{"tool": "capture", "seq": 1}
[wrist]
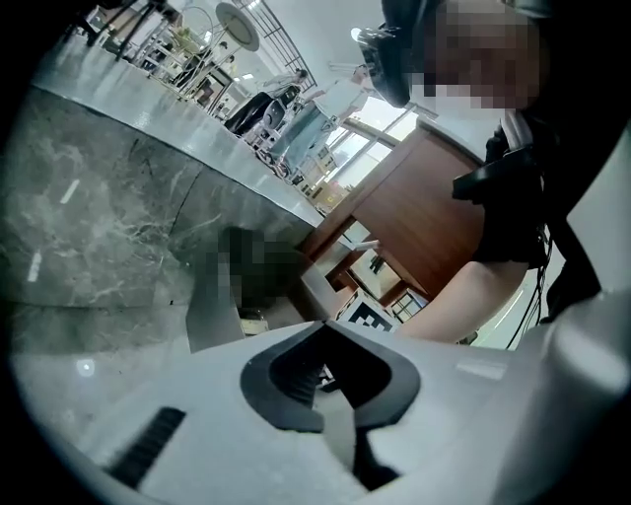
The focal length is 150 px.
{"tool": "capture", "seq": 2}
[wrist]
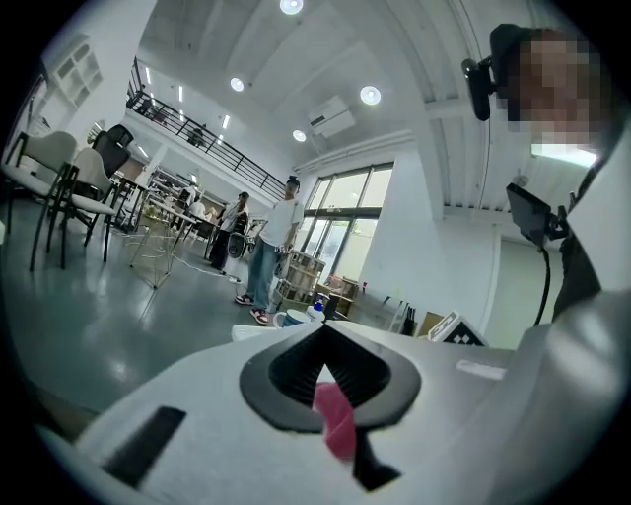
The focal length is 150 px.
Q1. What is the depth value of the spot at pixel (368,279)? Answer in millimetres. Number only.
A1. 2927

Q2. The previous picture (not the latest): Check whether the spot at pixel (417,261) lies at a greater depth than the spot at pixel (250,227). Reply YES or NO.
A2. YES.

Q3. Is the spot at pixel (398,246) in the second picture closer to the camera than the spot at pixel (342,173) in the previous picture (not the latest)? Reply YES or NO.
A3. YES.

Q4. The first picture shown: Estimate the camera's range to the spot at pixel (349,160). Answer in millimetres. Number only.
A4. 3505

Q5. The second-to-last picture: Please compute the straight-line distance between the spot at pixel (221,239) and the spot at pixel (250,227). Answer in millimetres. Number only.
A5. 55

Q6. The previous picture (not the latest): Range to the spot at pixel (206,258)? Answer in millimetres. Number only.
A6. 213

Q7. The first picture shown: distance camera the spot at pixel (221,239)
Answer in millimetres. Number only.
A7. 215

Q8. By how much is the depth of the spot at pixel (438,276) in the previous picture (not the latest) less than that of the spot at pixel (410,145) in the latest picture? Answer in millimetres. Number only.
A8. 2966

